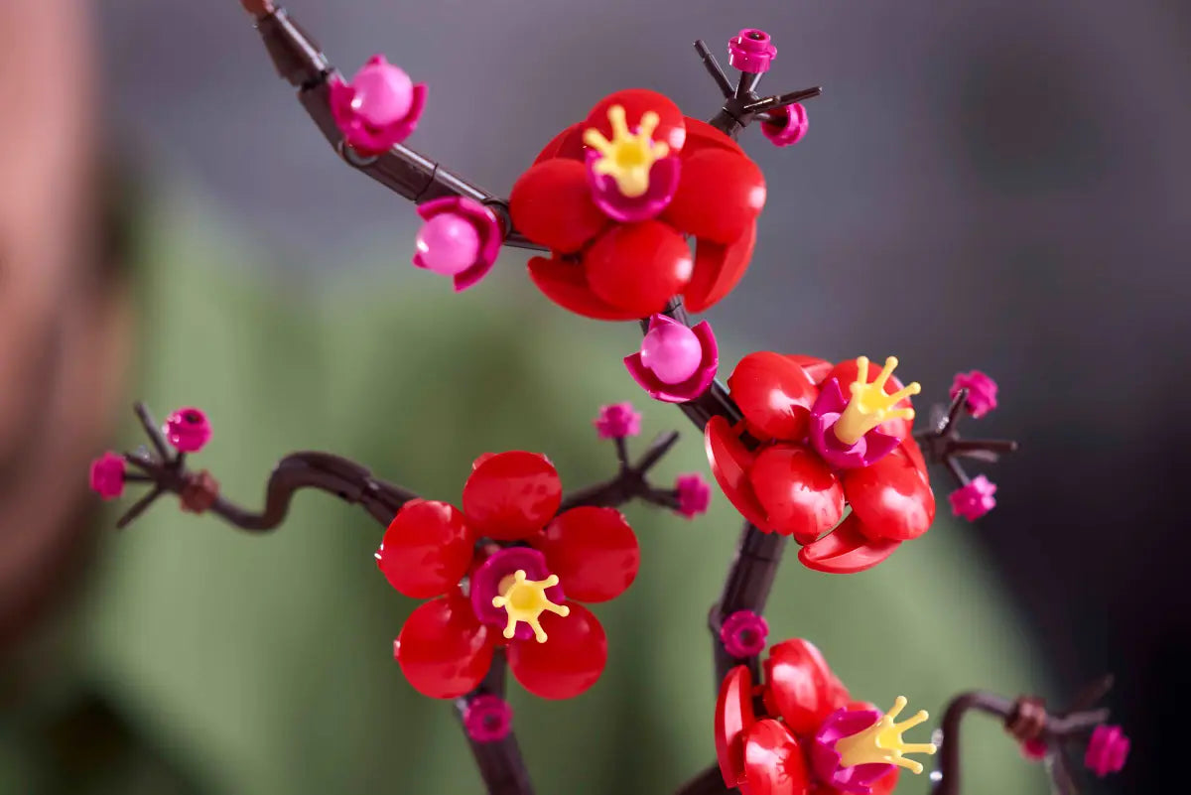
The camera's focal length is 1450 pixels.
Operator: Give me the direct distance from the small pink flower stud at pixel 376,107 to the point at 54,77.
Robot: Around 174 millimetres.
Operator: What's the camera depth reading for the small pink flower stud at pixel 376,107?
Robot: It's roughly 235 millimetres from the lens.
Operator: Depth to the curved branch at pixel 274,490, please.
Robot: I'd say 287 millimetres.
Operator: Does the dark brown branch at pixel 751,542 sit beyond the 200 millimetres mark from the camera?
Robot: Yes.
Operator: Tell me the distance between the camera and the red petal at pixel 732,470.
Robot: I'd say 249 millimetres.
